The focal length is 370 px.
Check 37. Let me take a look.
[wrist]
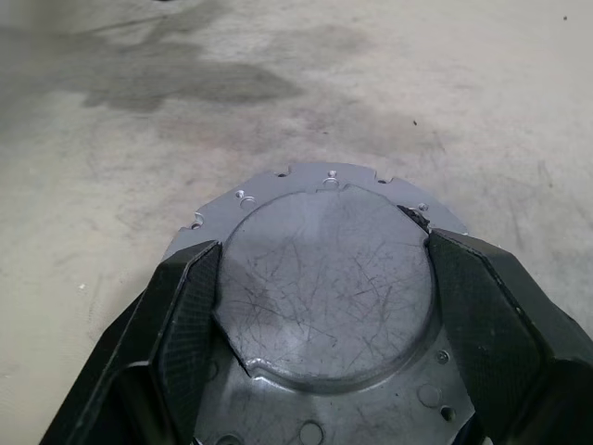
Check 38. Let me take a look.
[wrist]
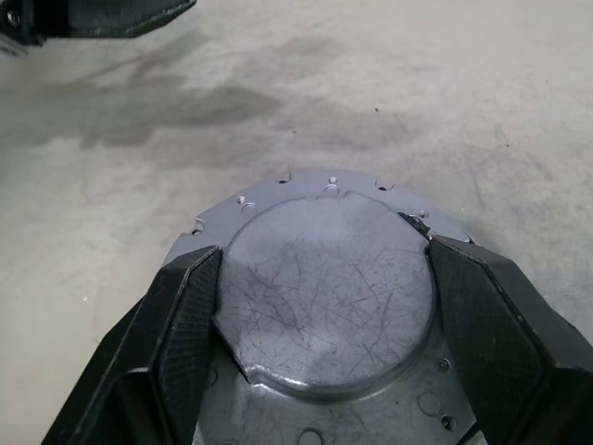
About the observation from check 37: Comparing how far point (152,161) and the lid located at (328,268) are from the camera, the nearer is the lid located at (328,268).
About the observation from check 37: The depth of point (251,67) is 20 centimetres.
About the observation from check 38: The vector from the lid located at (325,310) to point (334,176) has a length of 5 centimetres.
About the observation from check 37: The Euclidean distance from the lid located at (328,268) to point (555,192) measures 11 centimetres.
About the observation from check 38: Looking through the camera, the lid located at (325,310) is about 9 centimetres away.
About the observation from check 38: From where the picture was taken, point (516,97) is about 17 centimetres away.
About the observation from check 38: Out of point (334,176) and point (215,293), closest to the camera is point (215,293).
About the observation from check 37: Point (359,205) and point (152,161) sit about 10 centimetres from each other.
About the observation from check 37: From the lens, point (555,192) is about 14 centimetres away.
